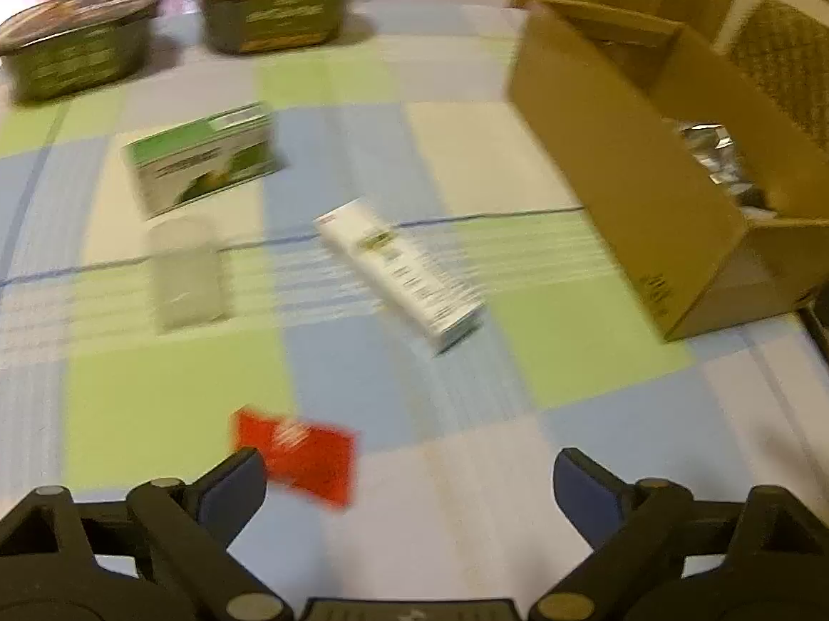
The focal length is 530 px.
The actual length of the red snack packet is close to 7 centimeters.
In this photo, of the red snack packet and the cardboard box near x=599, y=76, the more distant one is the cardboard box.
